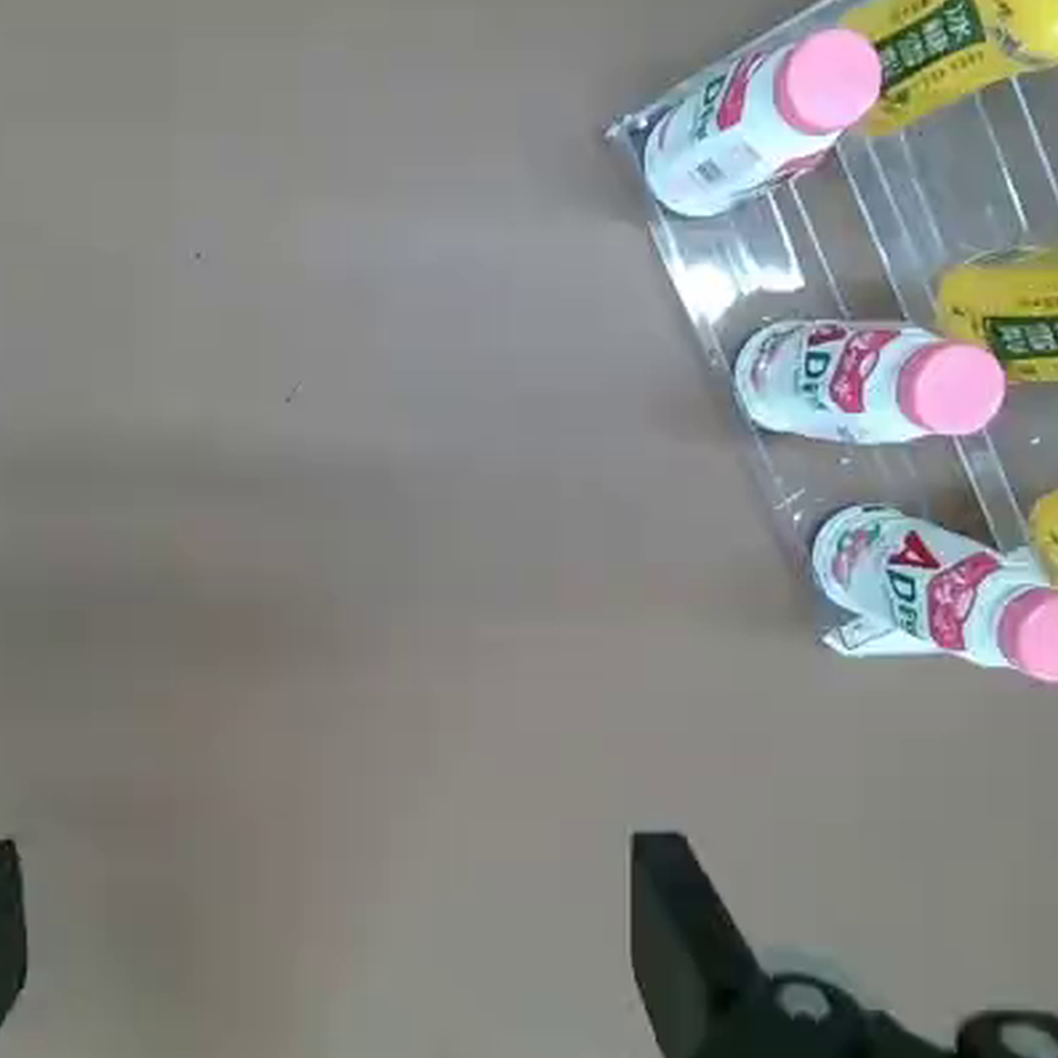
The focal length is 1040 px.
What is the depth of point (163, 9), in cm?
60.1
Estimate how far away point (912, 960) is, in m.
0.68
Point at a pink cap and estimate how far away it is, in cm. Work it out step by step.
Position in the image: (830, 75)
Opposite edges: (776, 82), (880, 82)
Size in the image = 880 - 776 = 104 px
Actual size ≈ 4.1 cm
Depth = focal length × actual size / size in the image = 1040 × 4.1 / 104 = 41.0 cm
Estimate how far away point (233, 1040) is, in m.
0.68
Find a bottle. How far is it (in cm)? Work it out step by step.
Position in the image: (883, 563)
Opposite edges: (937, 647), (981, 544)
Size in the image = √((981 - 937)² + (647 - 544)²) = 112 px
Actual size ≈ 5.5 cm
Depth = focal length × actual size / size in the image = 1040 × 5.5 / 112 = 51.1 cm
